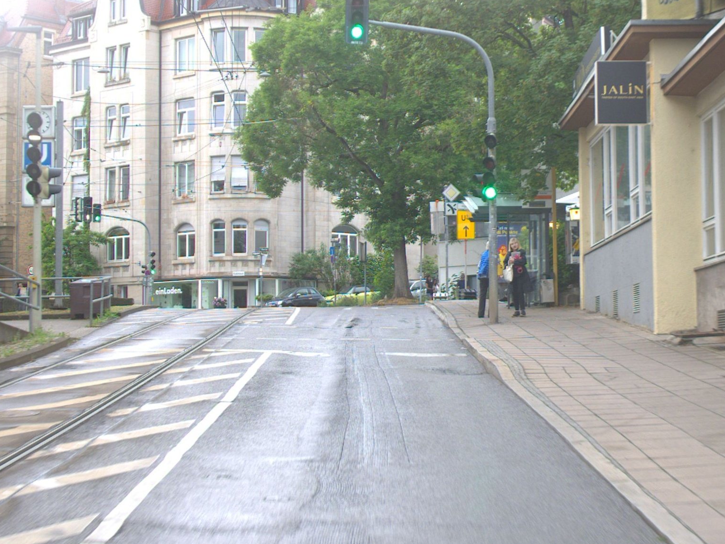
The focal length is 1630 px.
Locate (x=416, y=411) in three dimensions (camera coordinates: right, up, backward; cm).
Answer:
(50, -128, -1505)

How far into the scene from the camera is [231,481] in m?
10.2

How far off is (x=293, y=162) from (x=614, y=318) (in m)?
46.7

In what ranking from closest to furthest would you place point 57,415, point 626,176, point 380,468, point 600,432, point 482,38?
1. point 380,468
2. point 600,432
3. point 57,415
4. point 626,176
5. point 482,38

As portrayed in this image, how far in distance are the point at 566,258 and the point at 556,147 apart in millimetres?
3205

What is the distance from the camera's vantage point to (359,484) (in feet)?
33.0

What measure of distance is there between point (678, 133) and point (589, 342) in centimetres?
356

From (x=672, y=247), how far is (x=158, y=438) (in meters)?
14.5

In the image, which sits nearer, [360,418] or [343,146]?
[360,418]

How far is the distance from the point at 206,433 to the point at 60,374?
6416 mm

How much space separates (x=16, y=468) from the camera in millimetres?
10393

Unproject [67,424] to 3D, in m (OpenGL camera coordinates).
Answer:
(-2.40, -1.23, -13.32)

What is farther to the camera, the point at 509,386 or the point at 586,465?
the point at 509,386

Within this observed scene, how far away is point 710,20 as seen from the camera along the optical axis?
25615 mm

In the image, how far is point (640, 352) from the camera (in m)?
22.3

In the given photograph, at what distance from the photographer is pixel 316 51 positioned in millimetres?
69676

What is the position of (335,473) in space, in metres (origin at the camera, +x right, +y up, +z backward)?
(-0.17, -1.30, -10.54)

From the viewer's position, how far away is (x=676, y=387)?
16982 mm

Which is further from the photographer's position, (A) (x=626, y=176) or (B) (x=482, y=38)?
(B) (x=482, y=38)

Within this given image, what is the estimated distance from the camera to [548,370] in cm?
1943

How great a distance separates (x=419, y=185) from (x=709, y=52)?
4354 cm

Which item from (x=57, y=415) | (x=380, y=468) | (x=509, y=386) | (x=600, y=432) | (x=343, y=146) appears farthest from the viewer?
(x=343, y=146)

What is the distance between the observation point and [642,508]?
9.36 meters
